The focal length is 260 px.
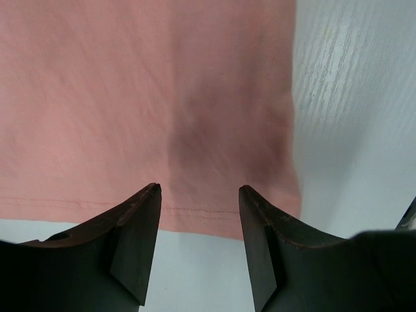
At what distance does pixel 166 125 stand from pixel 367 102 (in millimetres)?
107

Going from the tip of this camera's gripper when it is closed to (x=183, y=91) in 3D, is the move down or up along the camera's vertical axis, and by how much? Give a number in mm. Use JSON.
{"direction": "up", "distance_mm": 53}

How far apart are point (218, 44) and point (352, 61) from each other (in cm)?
6.3

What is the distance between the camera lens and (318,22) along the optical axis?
110 millimetres

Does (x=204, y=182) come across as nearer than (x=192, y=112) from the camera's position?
No

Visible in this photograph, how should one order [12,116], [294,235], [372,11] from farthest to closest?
[12,116]
[372,11]
[294,235]

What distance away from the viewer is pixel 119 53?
0.132 meters

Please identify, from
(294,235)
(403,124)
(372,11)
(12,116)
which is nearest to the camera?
(294,235)

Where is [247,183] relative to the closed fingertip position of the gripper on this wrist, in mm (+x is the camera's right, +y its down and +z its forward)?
(30, -1, 13)

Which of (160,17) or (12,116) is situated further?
(12,116)

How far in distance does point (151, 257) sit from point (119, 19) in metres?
0.119

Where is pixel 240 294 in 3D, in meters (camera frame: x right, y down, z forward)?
(0.028, 0.122, 0.230)

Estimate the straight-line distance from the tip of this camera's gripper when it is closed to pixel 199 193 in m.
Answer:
0.025

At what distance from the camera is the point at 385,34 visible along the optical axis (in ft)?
0.354

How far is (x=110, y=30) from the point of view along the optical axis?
126mm

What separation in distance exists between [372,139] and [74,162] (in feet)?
0.612

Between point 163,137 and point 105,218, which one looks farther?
point 163,137

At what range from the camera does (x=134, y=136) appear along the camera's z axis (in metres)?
0.158

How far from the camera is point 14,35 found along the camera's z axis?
0.135 meters

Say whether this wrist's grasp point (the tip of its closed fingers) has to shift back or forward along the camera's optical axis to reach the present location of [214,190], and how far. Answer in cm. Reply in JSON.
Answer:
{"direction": "forward", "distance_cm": 2.0}

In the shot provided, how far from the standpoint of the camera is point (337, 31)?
0.363 ft

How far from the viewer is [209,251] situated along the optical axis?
0.206m

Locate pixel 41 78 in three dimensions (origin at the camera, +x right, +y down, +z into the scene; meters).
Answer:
(-0.098, -0.047, 0.146)

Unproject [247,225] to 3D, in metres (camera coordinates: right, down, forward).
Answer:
(0.019, 0.032, 0.126)

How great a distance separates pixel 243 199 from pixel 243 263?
0.097 meters

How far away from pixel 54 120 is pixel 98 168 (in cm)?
4.1

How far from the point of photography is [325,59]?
11.7cm
